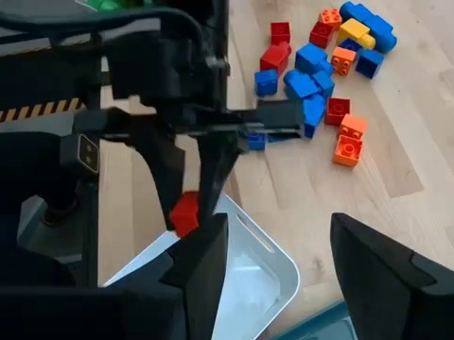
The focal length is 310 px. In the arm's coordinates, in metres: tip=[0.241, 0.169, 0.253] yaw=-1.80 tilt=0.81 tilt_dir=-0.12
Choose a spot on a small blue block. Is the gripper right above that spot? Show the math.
Small blue block: pixel (323, 80)
Going straight down, the gripper lands at: (285, 287)
Offset right in the picture ~ 0.068 m
Offset up in the picture ~ 0.281 m
Picture right, in the arm's axes = (cos(yaw), sin(yaw)) = (cos(-1.80), sin(-1.80)) = (-0.227, -0.974)
Picture up, in the arm's axes = (-sin(yaw), cos(yaw)) = (0.974, -0.227)
Move = offset right * picture right + offset up * picture up = 0.068 * (-0.227, -0.974) + 0.281 * (0.974, -0.227) = (0.258, -0.130) m
New position = tip + move = (0.241, 0.169) + (0.258, -0.130) = (0.499, 0.039) m
Distance to move = sqrt(0.258**2 + (-0.130)**2) = 0.289 m
Lined up (within 0.02 m)? 0.289 >= 0.02, so no
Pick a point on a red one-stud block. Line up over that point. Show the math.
Red one-stud block: pixel (184, 212)
Going straight down, the gripper lands at: (285, 287)
Offset right in the picture ~ -0.075 m
Offset up in the picture ~ 0.045 m
Picture right, in the arm's axes = (cos(yaw), sin(yaw)) = (cos(-1.80), sin(-1.80)) = (-0.227, -0.974)
Picture up, in the arm's axes = (-sin(yaw), cos(yaw)) = (0.974, -0.227)
Move = offset right * picture right + offset up * picture up = -0.075 * (-0.227, -0.974) + 0.045 * (0.974, -0.227) = (0.061, 0.063) m
New position = tip + move = (0.241, 0.169) + (0.061, 0.063) = (0.302, 0.232) m
Distance to move = sqrt(0.061**2 + 0.063**2) = 0.088 m
Lined up before the move (within 0.02 m)? 0.088 >= 0.02, so no
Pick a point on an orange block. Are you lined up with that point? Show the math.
Orange block: pixel (344, 56)
Going straight down, the gripper lands at: (285, 287)
Offset right in the picture ~ 0.105 m
Offset up in the picture ~ 0.326 m
Picture right, in the arm's axes = (cos(yaw), sin(yaw)) = (cos(-1.80), sin(-1.80)) = (-0.227, -0.974)
Picture up, in the arm's axes = (-sin(yaw), cos(yaw)) = (0.974, -0.227)
Move = offset right * picture right + offset up * picture up = 0.105 * (-0.227, -0.974) + 0.326 * (0.974, -0.227) = (0.294, -0.176) m
New position = tip + move = (0.241, 0.169) + (0.294, -0.176) = (0.535, -0.007) m
Distance to move = sqrt(0.294**2 + (-0.176)**2) = 0.343 m
Lined up (within 0.02 m)? 0.343 >= 0.02, so no
